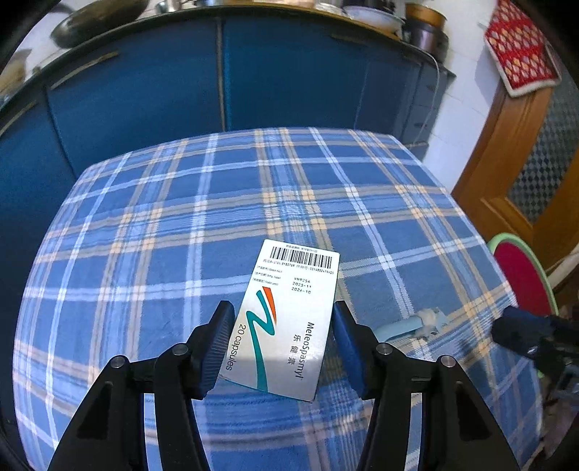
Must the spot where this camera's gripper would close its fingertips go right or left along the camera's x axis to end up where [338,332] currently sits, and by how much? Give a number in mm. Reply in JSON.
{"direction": "right", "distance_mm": 27}

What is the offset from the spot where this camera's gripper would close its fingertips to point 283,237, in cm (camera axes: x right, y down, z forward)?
(0.0, -4.3, 4.8)

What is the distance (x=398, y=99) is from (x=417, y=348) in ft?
3.102

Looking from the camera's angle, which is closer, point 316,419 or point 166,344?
point 316,419

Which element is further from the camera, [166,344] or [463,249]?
[463,249]

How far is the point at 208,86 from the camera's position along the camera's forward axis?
1.195ft

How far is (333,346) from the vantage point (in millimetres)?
127

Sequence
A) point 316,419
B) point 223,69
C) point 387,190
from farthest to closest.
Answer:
point 223,69
point 387,190
point 316,419

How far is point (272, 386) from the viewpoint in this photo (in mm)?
93

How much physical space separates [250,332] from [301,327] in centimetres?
2.6

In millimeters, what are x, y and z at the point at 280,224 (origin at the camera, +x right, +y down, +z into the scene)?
(-3, -20, 187)

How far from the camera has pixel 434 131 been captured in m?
0.990

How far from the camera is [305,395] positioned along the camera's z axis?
0.090 metres

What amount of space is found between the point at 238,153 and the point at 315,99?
42.4cm

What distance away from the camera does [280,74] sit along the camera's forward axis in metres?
0.419

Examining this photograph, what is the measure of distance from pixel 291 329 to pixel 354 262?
83mm

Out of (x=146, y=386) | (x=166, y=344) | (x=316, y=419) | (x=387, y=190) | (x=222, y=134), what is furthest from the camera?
(x=222, y=134)

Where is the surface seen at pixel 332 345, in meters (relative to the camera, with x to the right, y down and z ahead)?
(0.030, 0.061, 0.127)

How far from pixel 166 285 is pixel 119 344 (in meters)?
0.060

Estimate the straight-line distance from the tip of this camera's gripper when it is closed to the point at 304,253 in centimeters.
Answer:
3.4

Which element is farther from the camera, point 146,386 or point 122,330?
point 122,330

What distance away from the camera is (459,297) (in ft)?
0.478

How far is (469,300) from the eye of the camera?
0.143 metres

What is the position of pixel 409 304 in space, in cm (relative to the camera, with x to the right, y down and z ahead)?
(9.4, 4.2, 14.4)

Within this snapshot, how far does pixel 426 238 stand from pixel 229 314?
188mm

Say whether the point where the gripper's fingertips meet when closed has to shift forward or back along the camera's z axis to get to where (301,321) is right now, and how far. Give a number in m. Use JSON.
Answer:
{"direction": "back", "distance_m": 0.021}

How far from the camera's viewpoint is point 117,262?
15.5cm
